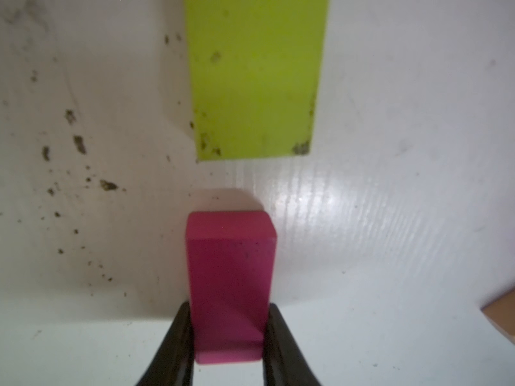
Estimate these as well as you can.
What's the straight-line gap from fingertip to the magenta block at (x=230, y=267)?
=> Roughly 1.6 in
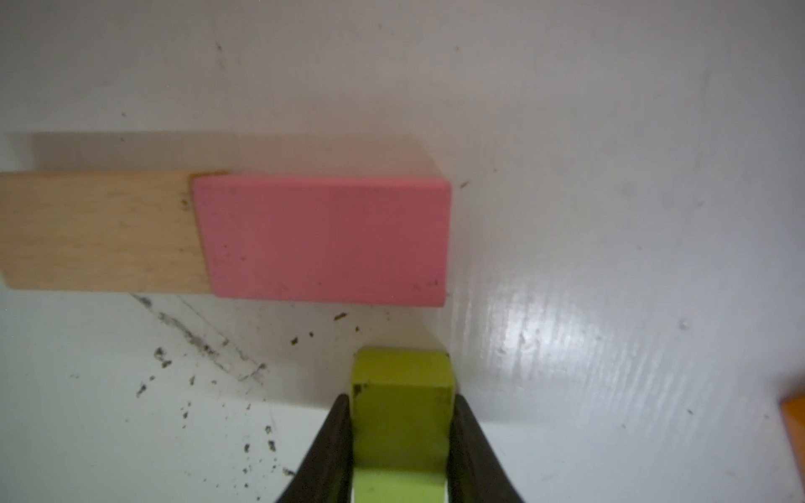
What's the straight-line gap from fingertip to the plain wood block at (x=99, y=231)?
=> Roughly 3.8 in
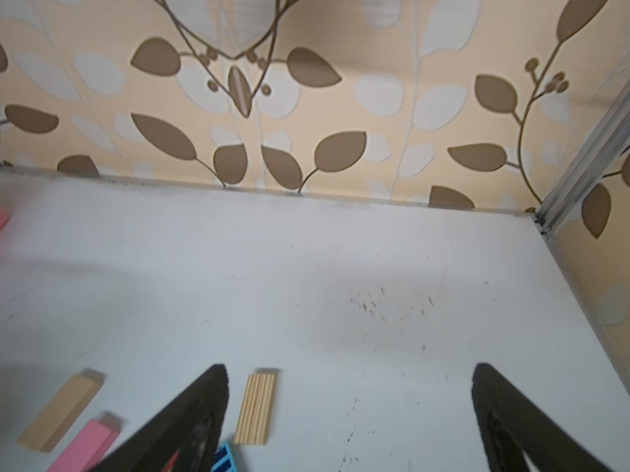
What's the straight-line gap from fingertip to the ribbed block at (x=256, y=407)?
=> Roughly 10.0 in
